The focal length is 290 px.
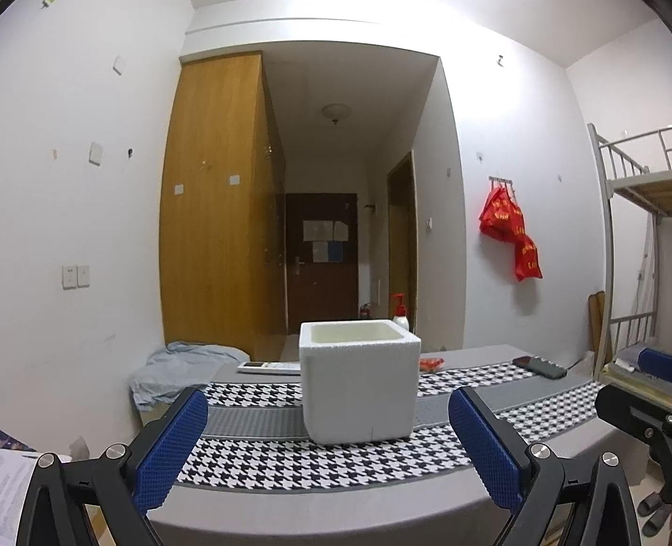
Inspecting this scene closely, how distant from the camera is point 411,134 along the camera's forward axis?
2409 mm

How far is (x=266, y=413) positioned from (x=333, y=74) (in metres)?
2.446

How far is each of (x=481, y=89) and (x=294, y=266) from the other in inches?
130.05

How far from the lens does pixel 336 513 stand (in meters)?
0.243

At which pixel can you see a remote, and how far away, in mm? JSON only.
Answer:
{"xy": [268, 366], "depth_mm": 708}

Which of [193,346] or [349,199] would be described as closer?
[193,346]

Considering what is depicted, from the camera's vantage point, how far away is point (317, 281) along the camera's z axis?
4223mm

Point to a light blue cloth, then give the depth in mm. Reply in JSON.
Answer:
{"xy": [183, 370], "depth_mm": 1268}

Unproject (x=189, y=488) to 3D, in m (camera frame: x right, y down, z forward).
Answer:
(-0.186, 0.266, 0.258)

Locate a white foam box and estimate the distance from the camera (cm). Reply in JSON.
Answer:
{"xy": [359, 380], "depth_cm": 38.5}

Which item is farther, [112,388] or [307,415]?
[112,388]

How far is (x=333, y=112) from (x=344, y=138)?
0.783 meters

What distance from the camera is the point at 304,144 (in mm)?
3584

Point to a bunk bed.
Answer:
(656, 191)

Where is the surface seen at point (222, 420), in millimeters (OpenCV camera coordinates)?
(-205, 262, 450)

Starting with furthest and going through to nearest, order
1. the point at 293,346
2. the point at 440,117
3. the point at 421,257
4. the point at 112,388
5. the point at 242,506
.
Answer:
the point at 293,346 > the point at 421,257 > the point at 440,117 > the point at 112,388 > the point at 242,506

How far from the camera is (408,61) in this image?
1.775 meters

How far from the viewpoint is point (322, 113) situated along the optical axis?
2.727 m

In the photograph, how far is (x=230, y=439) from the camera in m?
0.388

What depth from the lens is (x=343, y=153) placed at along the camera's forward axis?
12.942 feet

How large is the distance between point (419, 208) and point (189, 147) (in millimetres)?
1823
